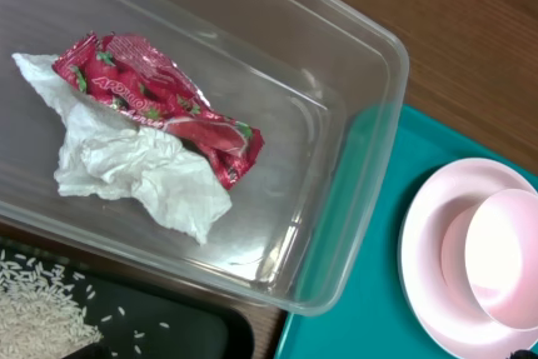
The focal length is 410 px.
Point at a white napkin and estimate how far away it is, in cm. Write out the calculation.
Pixel: (125, 160)
Edge pixels: (77, 195), (128, 120)
Size in the image = sqrt((128 - 77)^2 + (195 - 120)^2) = 91 px
True size: about 5.7 cm
Distance = focal length * true size / size in the image = 410 * 5.7 / 91 = 25.7 cm
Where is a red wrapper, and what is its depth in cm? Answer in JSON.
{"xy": [111, 65], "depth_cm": 25.2}
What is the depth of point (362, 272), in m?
0.35
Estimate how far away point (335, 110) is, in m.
0.34
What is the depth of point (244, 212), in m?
0.32
